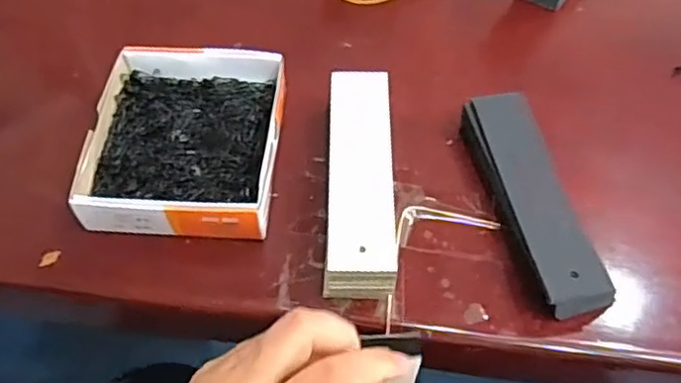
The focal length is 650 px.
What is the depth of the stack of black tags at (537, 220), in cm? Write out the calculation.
Endpoints: (483, 96), (585, 316)
Actual size ~ 12.8 cm
Size in the image = sqrt((585 - 483)**2 + (316 - 96)**2) = 242 px
Distance from the camera = focal length * actual size / size in the image = 650 * 12.8 / 242 = 34.4 cm
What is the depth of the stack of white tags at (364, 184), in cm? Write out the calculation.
Endpoints: (360, 71), (360, 299)
Actual size ~ 12.2 cm
Size in the image = 299 - 71 = 228 px
Distance from the camera = focal length * actual size / size in the image = 650 * 12.2 / 228 = 34.8 cm
